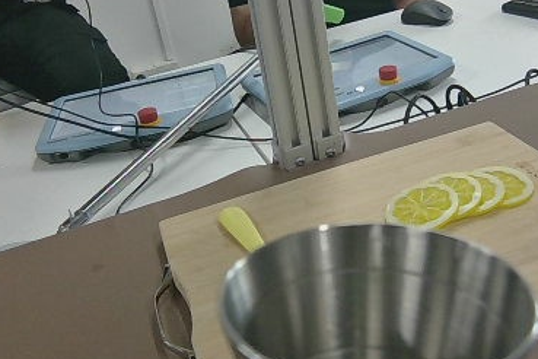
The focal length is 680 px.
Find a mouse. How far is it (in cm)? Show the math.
Location: (425, 10)
Edges: (403, 12), (451, 12)
Apparent span = 451 - 403 = 48 px
Actual span ≈ 9.4 cm
Distance = focal length * actual span / apparent span = 680 * 9.4 / 48 = 133.2 cm
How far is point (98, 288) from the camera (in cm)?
53.5
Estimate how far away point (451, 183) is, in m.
0.546
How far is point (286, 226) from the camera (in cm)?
54.2
